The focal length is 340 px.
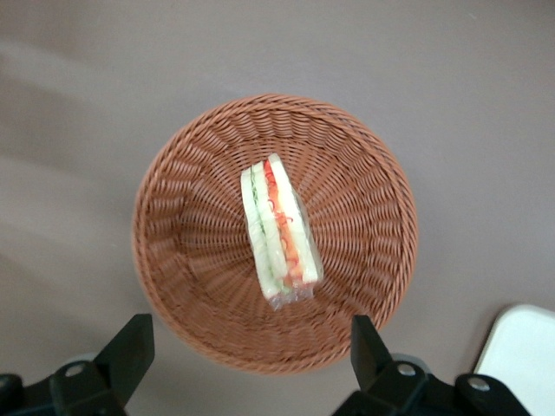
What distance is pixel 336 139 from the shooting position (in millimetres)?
349

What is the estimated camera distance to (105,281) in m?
0.404

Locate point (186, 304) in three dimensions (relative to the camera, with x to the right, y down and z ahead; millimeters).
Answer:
(-105, 103, 375)

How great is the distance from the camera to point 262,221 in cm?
30.5

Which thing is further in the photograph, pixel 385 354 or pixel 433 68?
pixel 433 68

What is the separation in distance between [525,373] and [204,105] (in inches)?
20.11

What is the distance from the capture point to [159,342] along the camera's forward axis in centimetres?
41.4

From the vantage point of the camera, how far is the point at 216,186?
379 millimetres

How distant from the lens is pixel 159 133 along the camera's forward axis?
384 mm

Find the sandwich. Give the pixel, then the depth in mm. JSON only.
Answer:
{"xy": [279, 231], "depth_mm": 294}

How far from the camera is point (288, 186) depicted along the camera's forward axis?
32.0 cm

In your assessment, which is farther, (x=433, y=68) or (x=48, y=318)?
(x=48, y=318)

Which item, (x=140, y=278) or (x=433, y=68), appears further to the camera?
(x=433, y=68)

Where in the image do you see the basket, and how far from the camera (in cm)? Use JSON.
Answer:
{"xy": [194, 172], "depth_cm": 37.3}

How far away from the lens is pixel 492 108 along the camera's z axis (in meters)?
0.382

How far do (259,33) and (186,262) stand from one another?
0.890ft

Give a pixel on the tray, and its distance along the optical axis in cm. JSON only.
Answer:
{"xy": [525, 360], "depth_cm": 41.8}

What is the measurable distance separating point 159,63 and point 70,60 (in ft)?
0.327

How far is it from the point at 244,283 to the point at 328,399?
189mm

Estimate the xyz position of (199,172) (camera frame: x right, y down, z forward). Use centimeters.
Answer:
(-8.9, -4.5, 37.6)
